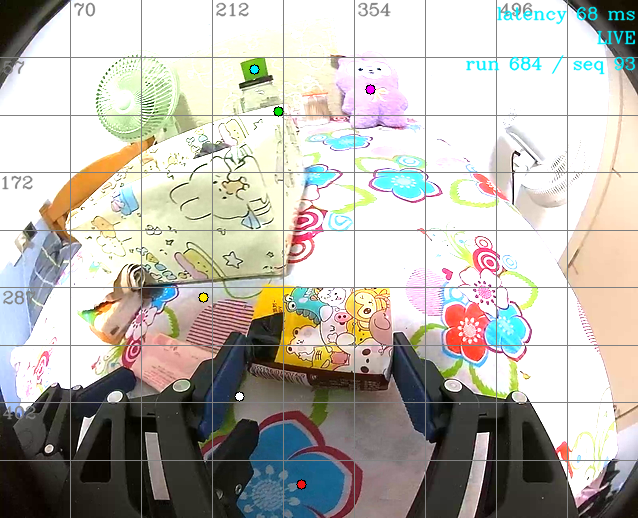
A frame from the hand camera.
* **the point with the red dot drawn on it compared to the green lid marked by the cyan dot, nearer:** The point with the red dot drawn on it.
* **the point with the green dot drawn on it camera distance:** 17.7 cm.
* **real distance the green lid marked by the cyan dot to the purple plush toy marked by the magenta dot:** 23.7 cm.
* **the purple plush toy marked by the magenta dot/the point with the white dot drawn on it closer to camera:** The point with the white dot drawn on it.
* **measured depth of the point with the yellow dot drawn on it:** 17.9 cm.
